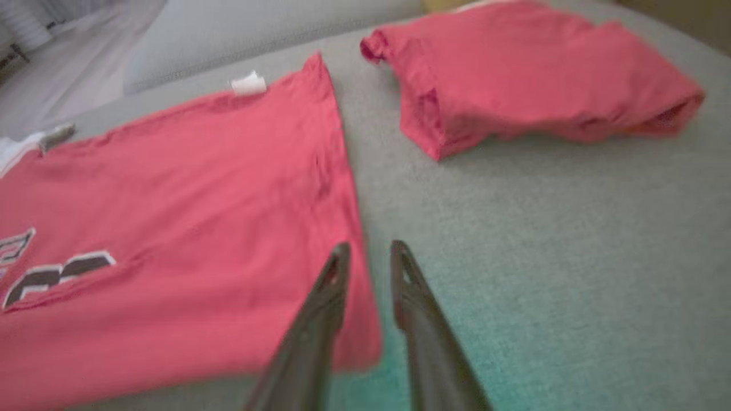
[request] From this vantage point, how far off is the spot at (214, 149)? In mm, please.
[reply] 193
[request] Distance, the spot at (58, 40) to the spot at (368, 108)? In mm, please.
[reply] 3496
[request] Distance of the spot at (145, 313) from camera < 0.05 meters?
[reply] nope
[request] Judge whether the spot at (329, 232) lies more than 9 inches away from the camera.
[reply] nope
